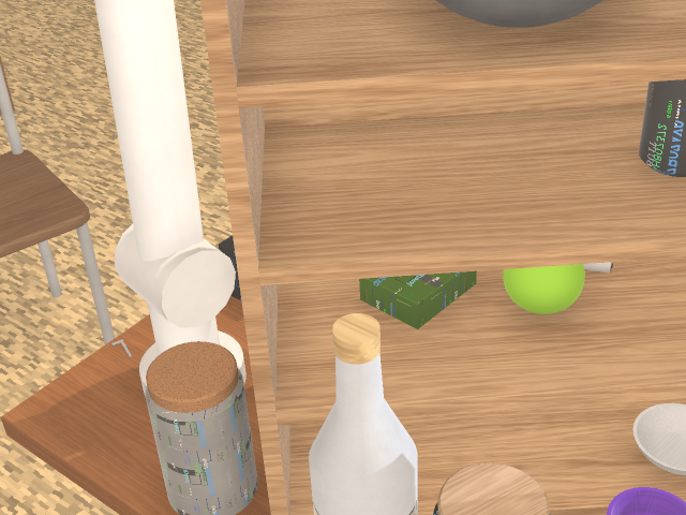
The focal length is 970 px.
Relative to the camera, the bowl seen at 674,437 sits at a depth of 90.4 centimeters.
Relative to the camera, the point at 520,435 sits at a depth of 92.2 centimeters.
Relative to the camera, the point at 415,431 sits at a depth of 93.2 centimeters.
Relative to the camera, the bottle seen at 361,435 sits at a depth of 63.9 centimeters.
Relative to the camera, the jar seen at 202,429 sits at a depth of 80.1 centimeters.
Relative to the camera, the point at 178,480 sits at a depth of 84.1 centimeters.
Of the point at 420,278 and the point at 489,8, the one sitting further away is the point at 420,278.
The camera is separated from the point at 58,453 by 95.2 centimeters.
